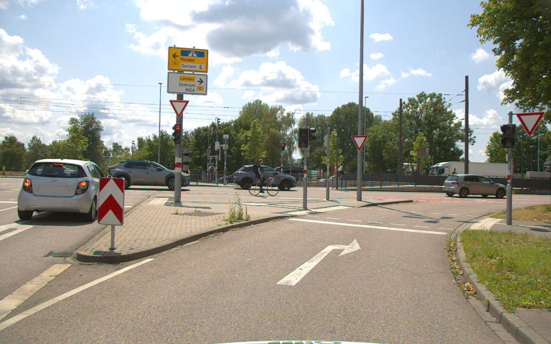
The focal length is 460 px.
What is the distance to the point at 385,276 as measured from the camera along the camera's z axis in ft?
23.5

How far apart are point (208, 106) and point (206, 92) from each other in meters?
0.57

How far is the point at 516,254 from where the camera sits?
8588mm

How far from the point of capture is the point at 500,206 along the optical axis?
2335 centimetres

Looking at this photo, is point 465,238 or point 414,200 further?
point 414,200

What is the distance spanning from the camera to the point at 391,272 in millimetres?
7429

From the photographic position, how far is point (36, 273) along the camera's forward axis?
6515 millimetres

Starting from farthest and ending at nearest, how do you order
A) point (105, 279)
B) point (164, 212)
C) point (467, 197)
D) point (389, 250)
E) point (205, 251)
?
point (467, 197) > point (164, 212) > point (389, 250) > point (205, 251) > point (105, 279)

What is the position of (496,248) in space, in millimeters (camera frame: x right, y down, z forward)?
(4331, 1513, 9273)

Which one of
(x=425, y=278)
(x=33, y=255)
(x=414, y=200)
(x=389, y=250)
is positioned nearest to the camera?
(x=425, y=278)

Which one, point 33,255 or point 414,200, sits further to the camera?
point 414,200

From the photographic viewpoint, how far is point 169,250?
859 centimetres

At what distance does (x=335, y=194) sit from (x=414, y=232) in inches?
629

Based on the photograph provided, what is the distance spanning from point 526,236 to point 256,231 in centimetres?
660

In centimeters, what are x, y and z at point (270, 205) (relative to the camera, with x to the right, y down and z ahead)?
(-41, 147, 1969)

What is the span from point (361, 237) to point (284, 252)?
9.69 feet

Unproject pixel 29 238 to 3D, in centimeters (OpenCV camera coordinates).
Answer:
(-496, 131, 919)

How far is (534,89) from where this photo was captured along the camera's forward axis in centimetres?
1793

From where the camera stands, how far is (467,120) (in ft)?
123

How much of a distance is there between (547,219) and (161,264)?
15152 mm

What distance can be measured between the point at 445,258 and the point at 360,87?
1548 centimetres

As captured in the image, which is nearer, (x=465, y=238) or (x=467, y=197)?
(x=465, y=238)

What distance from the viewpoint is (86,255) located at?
744cm
